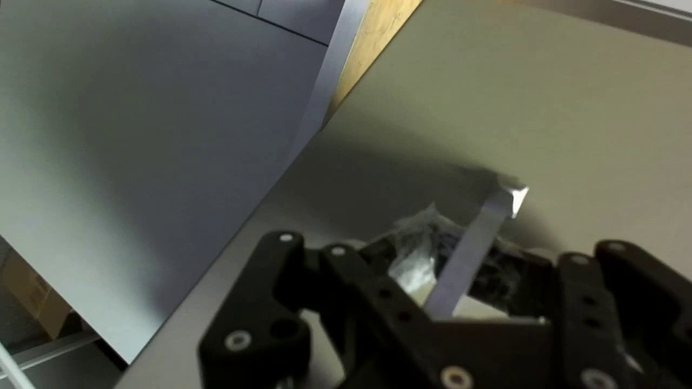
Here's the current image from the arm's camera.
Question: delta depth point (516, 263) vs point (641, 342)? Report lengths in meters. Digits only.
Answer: 0.020

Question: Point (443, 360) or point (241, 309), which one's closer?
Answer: point (443, 360)

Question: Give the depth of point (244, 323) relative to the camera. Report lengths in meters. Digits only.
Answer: 0.090

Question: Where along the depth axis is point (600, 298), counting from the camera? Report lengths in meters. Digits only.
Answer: 0.093

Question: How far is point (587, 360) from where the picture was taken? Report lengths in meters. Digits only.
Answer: 0.074

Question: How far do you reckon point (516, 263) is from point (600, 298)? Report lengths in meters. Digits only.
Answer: 0.040

